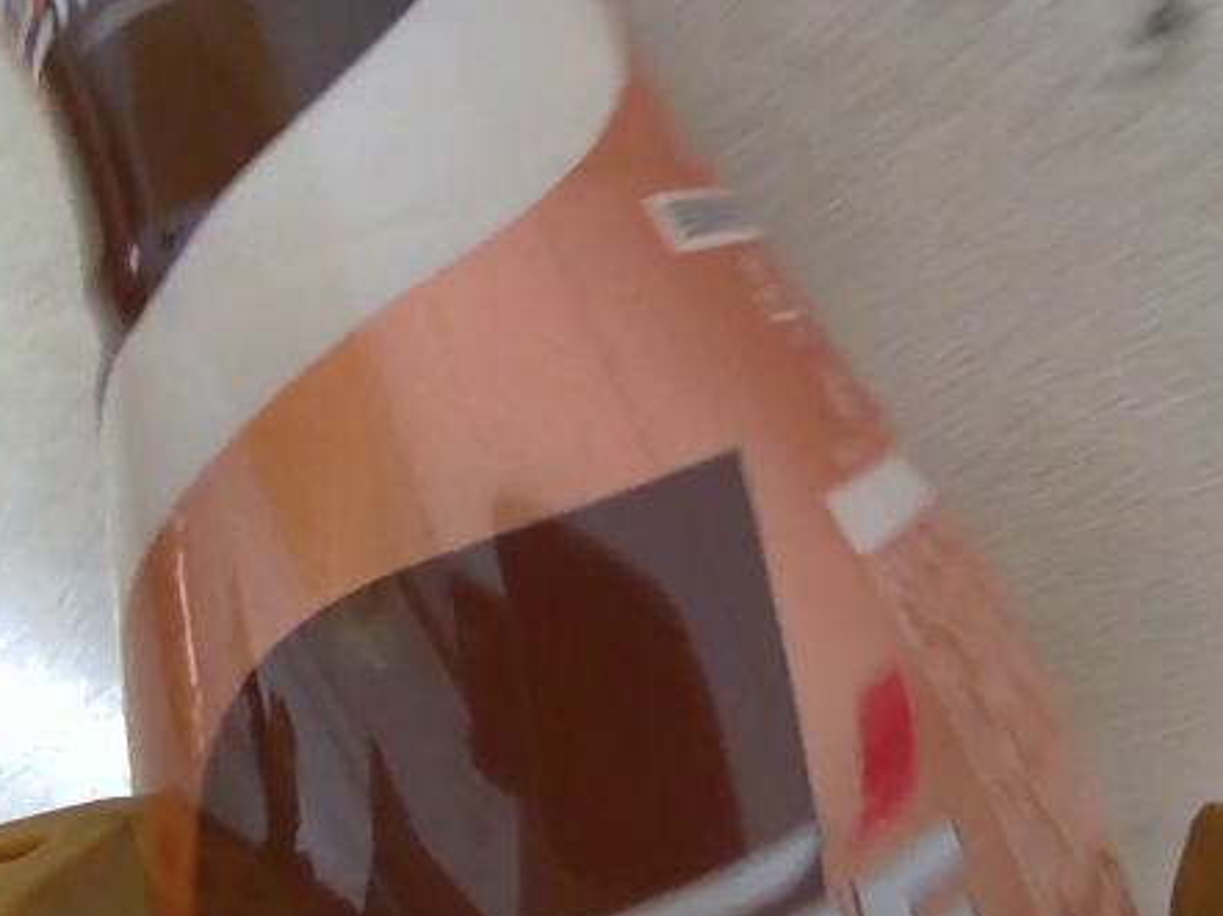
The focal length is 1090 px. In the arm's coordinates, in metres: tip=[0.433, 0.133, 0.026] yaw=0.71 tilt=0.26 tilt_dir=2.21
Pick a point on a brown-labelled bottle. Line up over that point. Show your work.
Brown-labelled bottle: pixel (610, 776)
Where the gripper would land: (674, 785)
Error right in the image ≈ -0.004 m
Error up in the image ≈ 0.025 m
Image right, in the arm's axes = (cos(yaw), sin(yaw)) = (cos(0.71), sin(0.71)) = (0.758, 0.652)
Image up, in the arm's axes = (-sin(yaw), cos(yaw)) = (-0.652, 0.758)
Move = error right × image right + error up × image up = -0.004 × (0.758, 0.652) + 0.025 × (-0.652, 0.758) = (-0.019, 0.016) m
Goal = tip + move = (0.433, 0.133) + (-0.019, 0.016) = (0.414, 0.149) m
Distance to move = √((-0.019)² + 0.016²) = 0.025 m
Lined up to begin with (within 0.02 m)? 0.025 ≥ 0.02, so no
